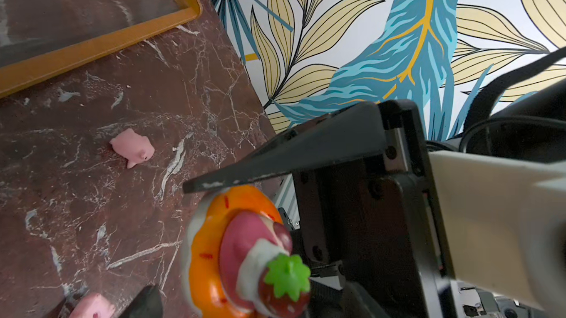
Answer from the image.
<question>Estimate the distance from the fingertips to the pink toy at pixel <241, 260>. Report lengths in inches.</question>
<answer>0.5 in</answer>
